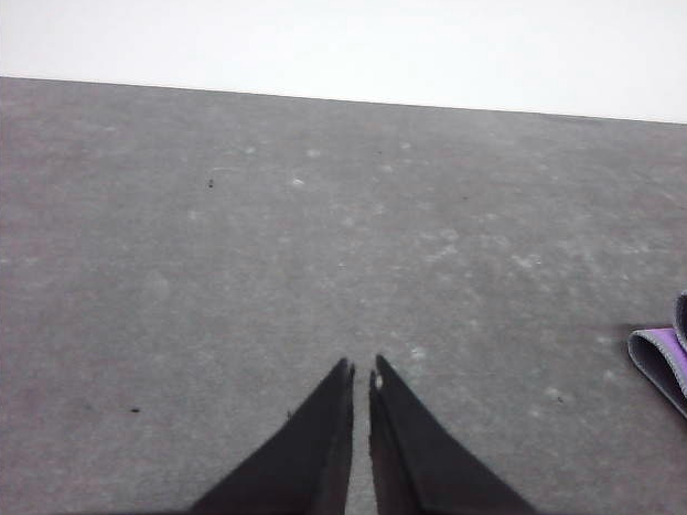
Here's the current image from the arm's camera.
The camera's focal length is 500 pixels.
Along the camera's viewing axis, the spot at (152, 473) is 22.1 cm out.
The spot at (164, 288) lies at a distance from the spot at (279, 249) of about 8.7 cm.
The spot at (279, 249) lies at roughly 37.8 cm from the camera.
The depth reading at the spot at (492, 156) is 58.1 cm.
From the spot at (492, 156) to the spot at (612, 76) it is 30.2 cm.
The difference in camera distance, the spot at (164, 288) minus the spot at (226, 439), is 8.9 cm.
